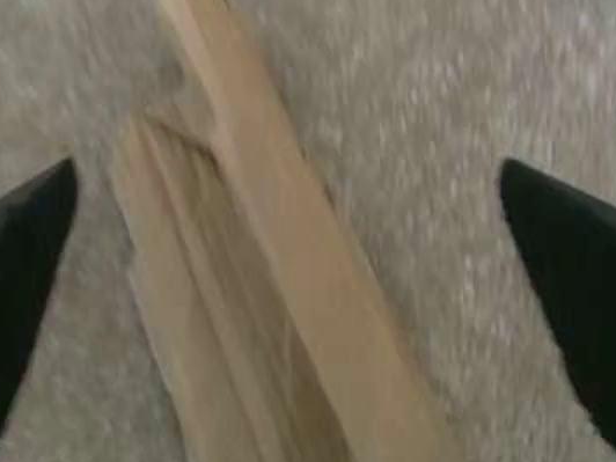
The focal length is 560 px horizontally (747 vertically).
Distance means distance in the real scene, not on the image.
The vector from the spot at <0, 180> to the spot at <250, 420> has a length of 12.1cm.
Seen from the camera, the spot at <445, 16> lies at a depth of 23.3cm.
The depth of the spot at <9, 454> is 19.5cm.
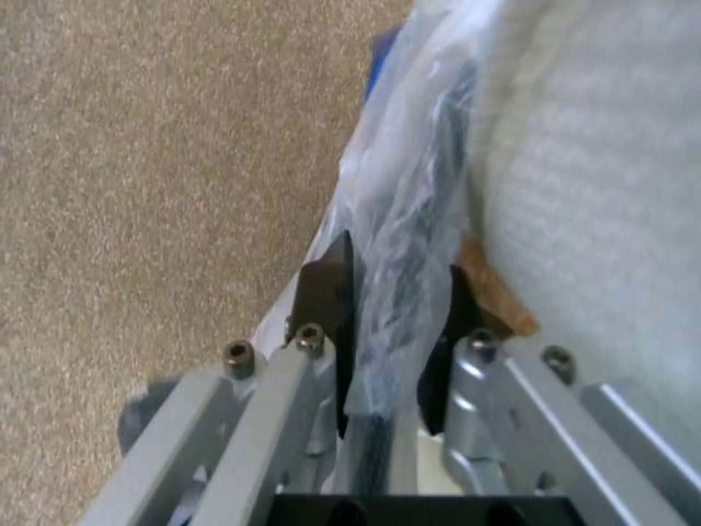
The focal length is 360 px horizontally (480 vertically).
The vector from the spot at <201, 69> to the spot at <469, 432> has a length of 30.0cm.
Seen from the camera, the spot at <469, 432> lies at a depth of 9.2cm.
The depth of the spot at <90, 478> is 30.3cm.
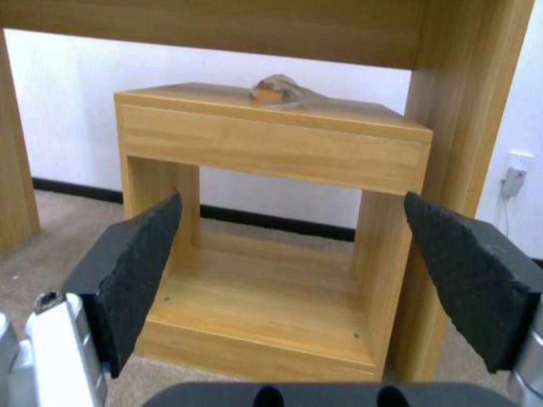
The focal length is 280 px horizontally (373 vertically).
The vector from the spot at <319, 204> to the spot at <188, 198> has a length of 60.6cm.
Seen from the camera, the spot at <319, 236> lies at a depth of 127.1cm.
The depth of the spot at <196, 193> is 93.4cm.
